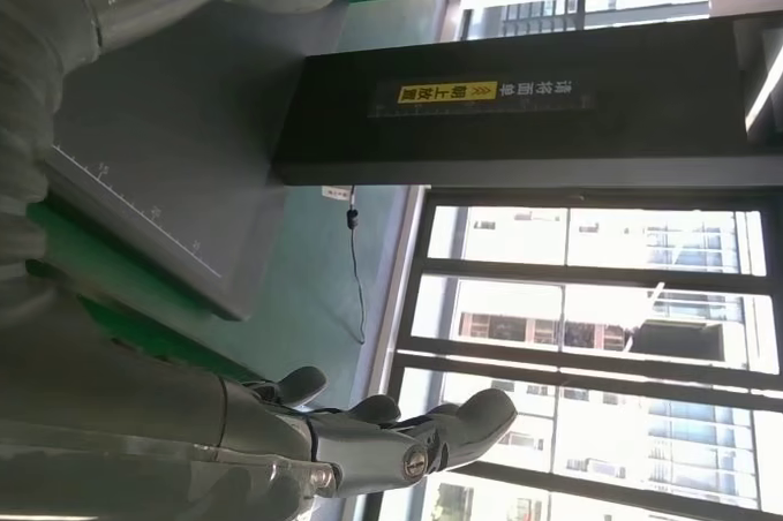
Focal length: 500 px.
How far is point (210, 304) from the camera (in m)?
0.442
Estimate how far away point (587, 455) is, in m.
2.584
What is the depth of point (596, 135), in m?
0.397
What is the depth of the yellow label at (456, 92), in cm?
46.9
